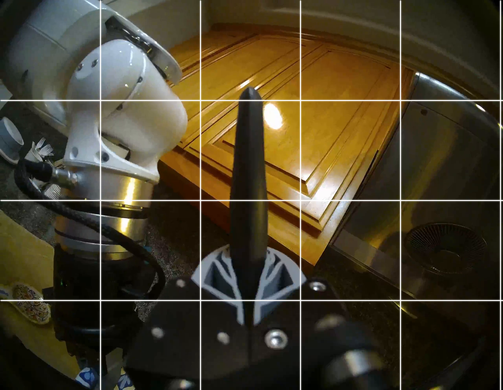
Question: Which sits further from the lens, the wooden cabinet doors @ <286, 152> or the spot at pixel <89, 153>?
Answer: the wooden cabinet doors @ <286, 152>

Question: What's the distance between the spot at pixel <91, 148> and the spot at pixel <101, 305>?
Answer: 4 inches

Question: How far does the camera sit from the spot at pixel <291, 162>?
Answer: 18 inches

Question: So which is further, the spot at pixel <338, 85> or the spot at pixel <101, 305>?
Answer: the spot at pixel <338, 85>

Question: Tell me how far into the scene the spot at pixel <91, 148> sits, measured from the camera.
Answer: 5 inches

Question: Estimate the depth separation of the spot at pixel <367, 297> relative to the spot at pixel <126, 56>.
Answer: 16 inches

